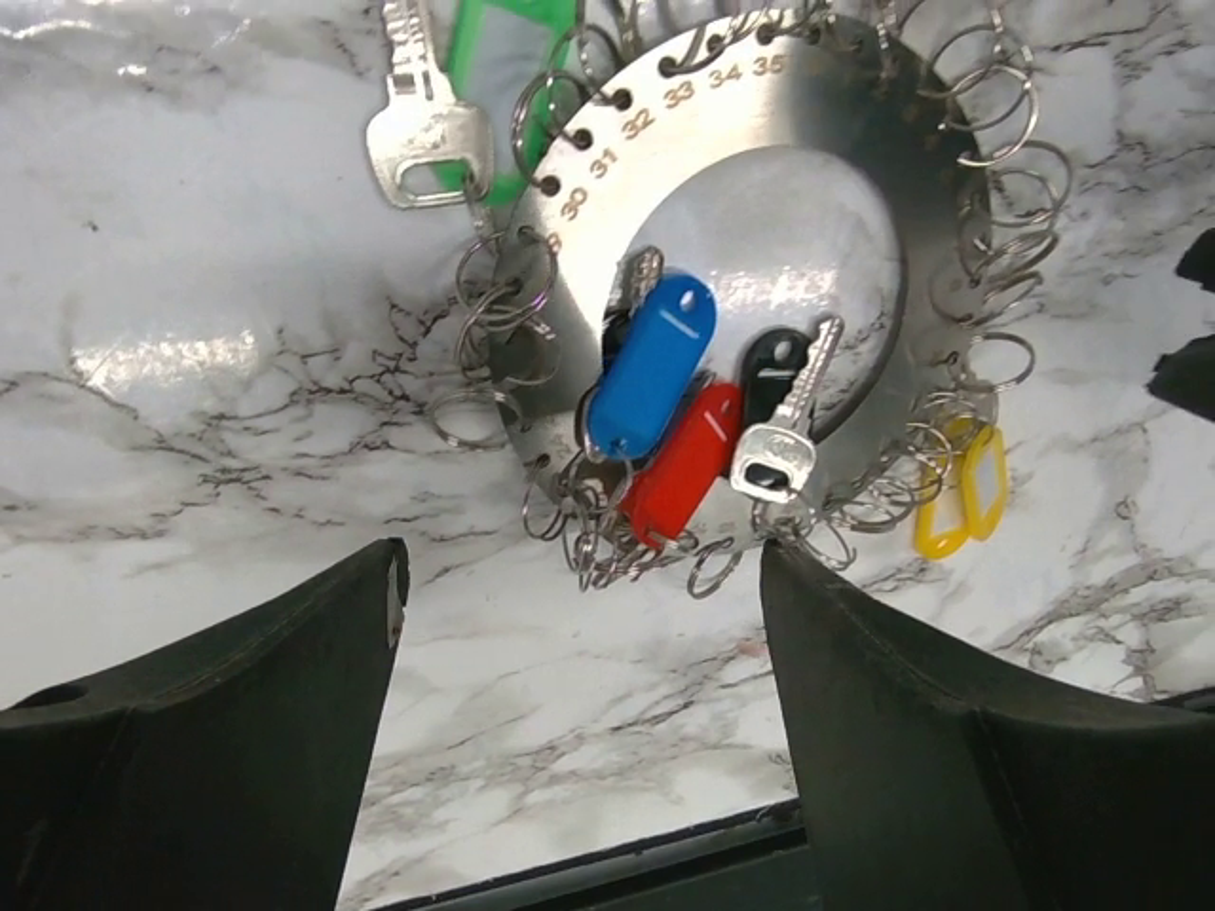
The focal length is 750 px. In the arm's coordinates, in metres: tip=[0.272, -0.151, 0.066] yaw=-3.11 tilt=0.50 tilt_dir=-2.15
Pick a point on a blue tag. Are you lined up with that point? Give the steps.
Blue tag: pixel (635, 403)
Going straight down, the gripper lands at: (533, 460)
Gap right in the image ≈ 0.024 m
Gap up in the image ≈ 0.015 m
Image right, in the arm's axes = (cos(yaw), sin(yaw)) = (cos(-3.11), sin(-3.11)) = (-1.000, -0.032)
Image up, in the arm's axes = (-sin(yaw), cos(yaw)) = (0.032, -1.000)
Move = gap right × image right + gap up × image up = 0.024 × (-1.000, -0.032) + 0.015 × (0.032, -1.000) = (-0.024, -0.016) m
New position = tip + move = (0.272, -0.151) + (-0.024, -0.016) = (0.248, -0.167) m
Distance to move = √((-0.024)² + (-0.016)²) = 0.029 m
Lined up (within 0.02 m)? 0.029 ≥ 0.02, so no
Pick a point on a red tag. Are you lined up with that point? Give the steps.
Red tag: pixel (693, 456)
Going straight down, the gripper lands at: (533, 460)
Gap right in the image ≈ 0.041 m
Gap up in the image ≈ -0.001 m
Image right, in the arm's axes = (cos(yaw), sin(yaw)) = (cos(-3.11), sin(-3.11)) = (-1.000, -0.032)
Image up, in the arm's axes = (-sin(yaw), cos(yaw)) = (0.032, -1.000)
Move = gap right × image right + gap up × image up = 0.041 × (-1.000, -0.032) + (-0.001) × (0.032, -1.000) = (-0.041, 0.000) m
New position = tip + move = (0.272, -0.151) + (-0.041, 0.000) = (0.231, -0.151) m
Distance to move = √((-0.041)² + 0.000²) = 0.041 m
Lined up (within 0.02 m)? 0.041 ≥ 0.02, so no
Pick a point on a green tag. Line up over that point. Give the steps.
Green tag: pixel (504, 38)
Going straight down, the gripper lands at: (533, 460)
Gap right in the image ≈ -0.001 m
Gap up in the image ≈ 0.093 m
Image right, in the arm's axes = (cos(yaw), sin(yaw)) = (cos(-3.11), sin(-3.11)) = (-1.000, -0.032)
Image up, in the arm's axes = (-sin(yaw), cos(yaw)) = (0.032, -1.000)
Move = gap right × image right + gap up × image up = -0.001 × (-1.000, -0.032) + 0.093 × (0.032, -1.000) = (0.004, -0.093) m
New position = tip + move = (0.272, -0.151) + (0.004, -0.093) = (0.276, -0.244) m
Distance to move = √(0.004² + (-0.093)²) = 0.093 m
Lined up already (within 0.02 m)? 0.093 ≥ 0.02, so no
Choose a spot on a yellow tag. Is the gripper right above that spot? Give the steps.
Yellow tag: pixel (984, 469)
Going straight down, the gripper lands at: (533, 460)
Gap right in the image ≈ 0.145 m
Gap up in the image ≈ -0.025 m
Image right, in the arm's axes = (cos(yaw), sin(yaw)) = (cos(-3.11), sin(-3.11)) = (-1.000, -0.032)
Image up, in the arm's axes = (-sin(yaw), cos(yaw)) = (0.032, -1.000)
Move = gap right × image right + gap up × image up = 0.145 × (-1.000, -0.032) + (-0.025) × (0.032, -1.000) = (-0.146, 0.020) m
New position = tip + move = (0.272, -0.151) + (-0.146, 0.020) = (0.126, -0.131) m
Distance to move = √((-0.146)² + 0.020²) = 0.147 m
Lined up (within 0.02 m)? 0.147 ≥ 0.02, so no
